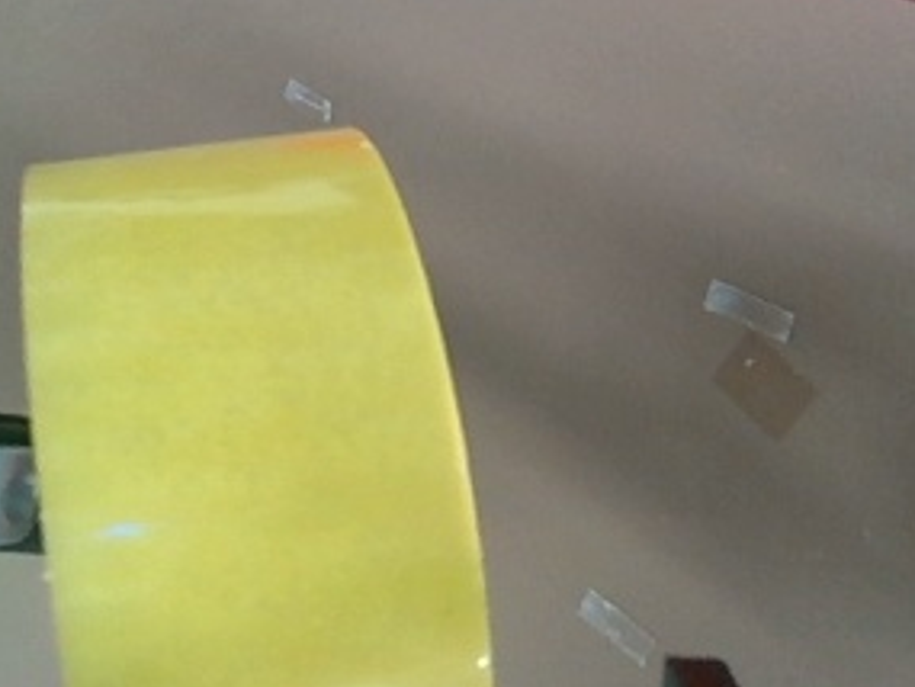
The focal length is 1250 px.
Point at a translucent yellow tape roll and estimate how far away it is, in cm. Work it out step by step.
Pixel: (264, 550)
Opposite edges: (50, 548), (466, 489)
Apparent size = √((466 - 50)² + (548 - 489)²) = 420 px
Physical size ≈ 6.1 cm
Depth = focal length × physical size / apparent size = 1250 × 6.1 / 420 = 18.2 cm
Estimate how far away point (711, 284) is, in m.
0.416
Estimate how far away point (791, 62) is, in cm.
39.1
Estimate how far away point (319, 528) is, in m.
0.181
